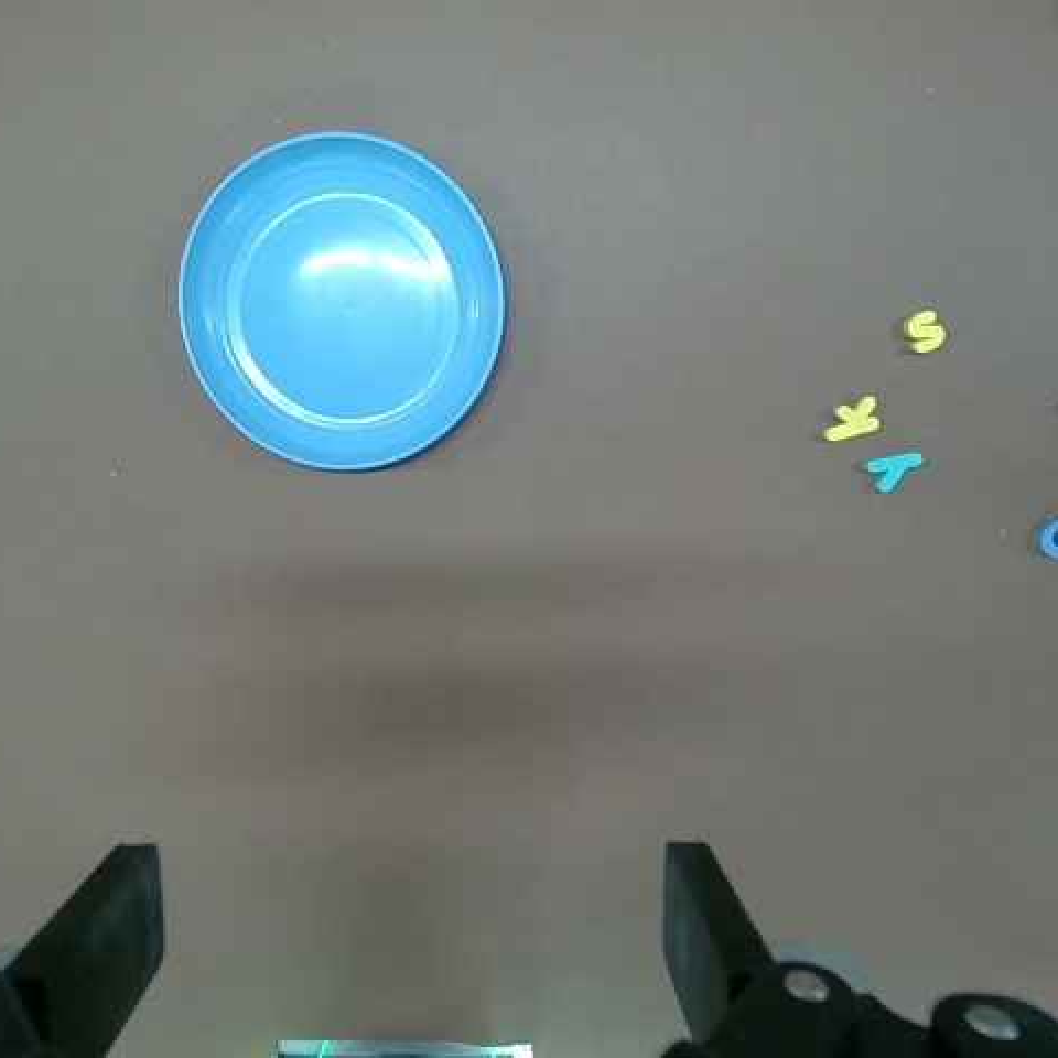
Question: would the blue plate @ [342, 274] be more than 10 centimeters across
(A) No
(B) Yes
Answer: B

